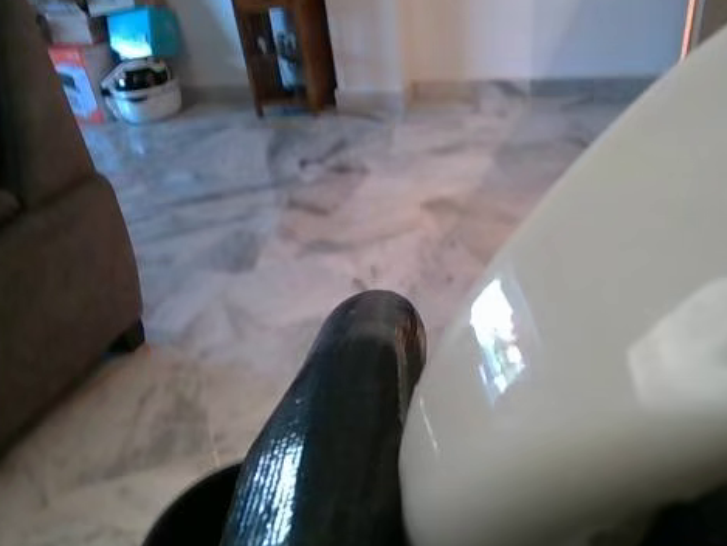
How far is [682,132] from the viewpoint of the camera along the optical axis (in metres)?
0.06

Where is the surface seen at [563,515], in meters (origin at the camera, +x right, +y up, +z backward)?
(0.020, -0.024, -0.061)

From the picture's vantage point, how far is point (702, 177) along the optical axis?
0.06 m

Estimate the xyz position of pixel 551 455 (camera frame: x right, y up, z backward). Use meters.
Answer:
(0.018, -0.017, -0.059)

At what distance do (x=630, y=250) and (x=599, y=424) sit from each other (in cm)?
1.6

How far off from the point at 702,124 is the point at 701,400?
2.4 cm

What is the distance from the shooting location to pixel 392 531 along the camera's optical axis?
6.4 centimetres

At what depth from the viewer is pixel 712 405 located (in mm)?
51

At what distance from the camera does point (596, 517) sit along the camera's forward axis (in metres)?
0.06

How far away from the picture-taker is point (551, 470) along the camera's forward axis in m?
0.06

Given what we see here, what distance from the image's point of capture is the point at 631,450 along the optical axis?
55mm

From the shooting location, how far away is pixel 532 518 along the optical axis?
0.06 meters

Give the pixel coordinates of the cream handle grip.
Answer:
[617, 382]
